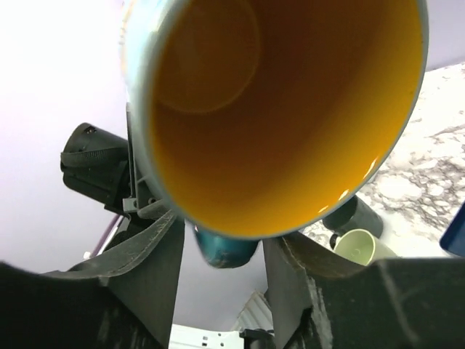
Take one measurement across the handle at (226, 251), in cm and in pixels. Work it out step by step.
Actual span ≈ 2.5 cm
Edges: (198, 245), (251, 257)
Apparent span = √((251 - 198)² + (257 - 245)²) = 54 px
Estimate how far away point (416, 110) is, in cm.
69.9
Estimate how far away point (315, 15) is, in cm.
10.7
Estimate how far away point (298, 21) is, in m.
0.118
